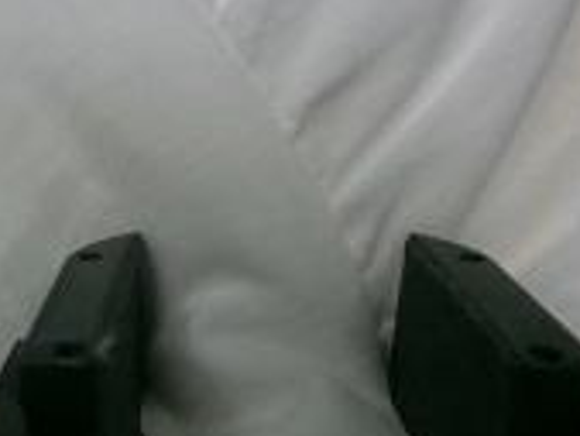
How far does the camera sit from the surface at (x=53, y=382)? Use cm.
6.8 cm
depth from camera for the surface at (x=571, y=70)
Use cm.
14.6 cm
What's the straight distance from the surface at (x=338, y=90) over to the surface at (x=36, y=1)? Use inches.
2.4 in
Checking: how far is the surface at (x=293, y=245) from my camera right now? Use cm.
11.5 cm
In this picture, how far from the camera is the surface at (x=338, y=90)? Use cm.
12.8 cm
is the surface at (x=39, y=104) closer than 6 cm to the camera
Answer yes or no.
No
